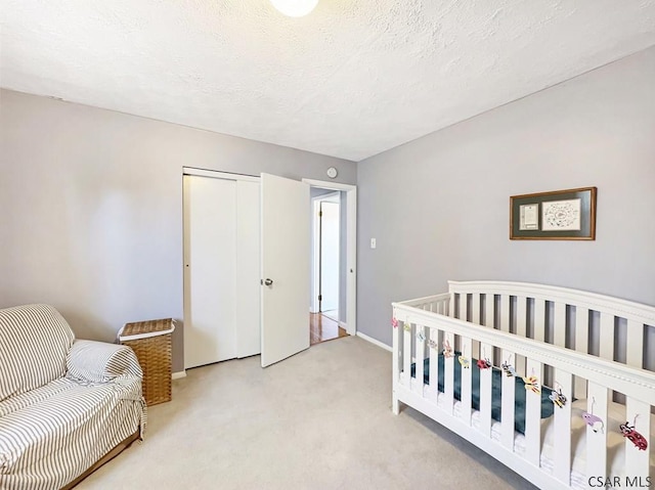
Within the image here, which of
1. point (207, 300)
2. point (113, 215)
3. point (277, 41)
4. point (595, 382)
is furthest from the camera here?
point (207, 300)

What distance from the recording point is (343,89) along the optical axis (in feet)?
6.02

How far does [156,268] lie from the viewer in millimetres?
2361

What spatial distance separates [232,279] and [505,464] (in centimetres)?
250

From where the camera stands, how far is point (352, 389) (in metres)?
2.29

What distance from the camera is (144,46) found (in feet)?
4.69

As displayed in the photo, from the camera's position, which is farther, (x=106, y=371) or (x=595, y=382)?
(x=106, y=371)

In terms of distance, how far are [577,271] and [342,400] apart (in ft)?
6.11

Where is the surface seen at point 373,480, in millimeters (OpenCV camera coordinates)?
(241, 1247, 1424)

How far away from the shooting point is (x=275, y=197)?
273 centimetres

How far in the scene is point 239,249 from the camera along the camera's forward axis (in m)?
2.80

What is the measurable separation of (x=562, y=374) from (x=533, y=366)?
11 cm

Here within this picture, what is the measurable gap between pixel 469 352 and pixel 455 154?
169cm

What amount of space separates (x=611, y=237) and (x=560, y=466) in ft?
4.14

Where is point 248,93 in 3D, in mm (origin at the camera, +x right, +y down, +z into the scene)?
(-558, -1066, 1893)

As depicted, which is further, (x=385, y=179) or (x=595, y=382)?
(x=385, y=179)

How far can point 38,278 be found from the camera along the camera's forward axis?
196 centimetres

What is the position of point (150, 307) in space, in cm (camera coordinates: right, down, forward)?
(-154, 55, 235)

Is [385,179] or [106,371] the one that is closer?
[106,371]

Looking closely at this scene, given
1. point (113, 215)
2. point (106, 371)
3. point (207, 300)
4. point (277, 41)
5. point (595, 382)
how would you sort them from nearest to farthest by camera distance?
point (595, 382)
point (277, 41)
point (106, 371)
point (113, 215)
point (207, 300)

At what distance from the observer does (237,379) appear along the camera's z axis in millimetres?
2455

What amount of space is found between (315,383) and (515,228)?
6.73ft

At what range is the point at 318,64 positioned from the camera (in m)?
1.58
